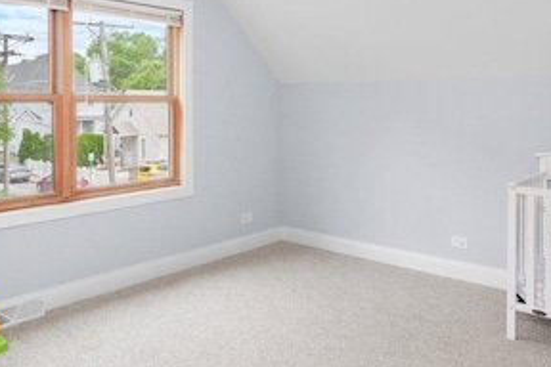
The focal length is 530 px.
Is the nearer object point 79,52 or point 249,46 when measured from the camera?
point 79,52

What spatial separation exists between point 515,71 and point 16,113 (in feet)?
10.4

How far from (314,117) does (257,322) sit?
199 centimetres

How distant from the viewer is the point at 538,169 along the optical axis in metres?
3.48

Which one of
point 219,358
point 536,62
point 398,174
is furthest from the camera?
point 398,174

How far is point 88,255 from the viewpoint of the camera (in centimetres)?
354

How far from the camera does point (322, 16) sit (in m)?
3.76

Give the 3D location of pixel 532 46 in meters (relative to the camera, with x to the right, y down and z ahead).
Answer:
(1.60, -0.86, 3.21)

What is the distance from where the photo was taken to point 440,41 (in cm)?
350

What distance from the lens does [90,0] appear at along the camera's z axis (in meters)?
3.32

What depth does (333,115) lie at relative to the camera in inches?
175

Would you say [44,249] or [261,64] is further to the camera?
[261,64]

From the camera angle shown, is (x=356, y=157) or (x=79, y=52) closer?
(x=79, y=52)

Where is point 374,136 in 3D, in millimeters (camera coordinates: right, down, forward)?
(788, -394, 4239)

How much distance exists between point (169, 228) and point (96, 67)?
1266 mm

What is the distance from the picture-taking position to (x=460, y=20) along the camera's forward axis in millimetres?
3265

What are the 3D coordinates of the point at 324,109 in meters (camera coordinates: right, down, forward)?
(0.42, -0.65, 4.50)

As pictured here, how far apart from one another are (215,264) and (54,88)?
178 cm

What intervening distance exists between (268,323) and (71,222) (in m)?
1.38

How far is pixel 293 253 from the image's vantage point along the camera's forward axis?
4545mm

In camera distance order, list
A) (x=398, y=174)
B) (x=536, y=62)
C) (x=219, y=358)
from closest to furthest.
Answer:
(x=219, y=358) → (x=536, y=62) → (x=398, y=174)

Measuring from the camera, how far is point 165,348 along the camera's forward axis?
112 inches

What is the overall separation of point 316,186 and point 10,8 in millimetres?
2693
